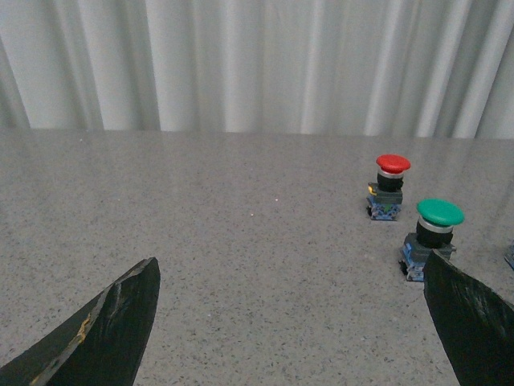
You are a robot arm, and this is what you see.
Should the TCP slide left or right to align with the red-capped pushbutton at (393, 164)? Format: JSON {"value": "right"}
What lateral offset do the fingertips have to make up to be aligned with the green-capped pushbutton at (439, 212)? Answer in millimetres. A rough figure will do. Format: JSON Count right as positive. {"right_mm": 151}
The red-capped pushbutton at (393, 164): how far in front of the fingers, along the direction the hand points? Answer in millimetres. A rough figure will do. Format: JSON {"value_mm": 258}
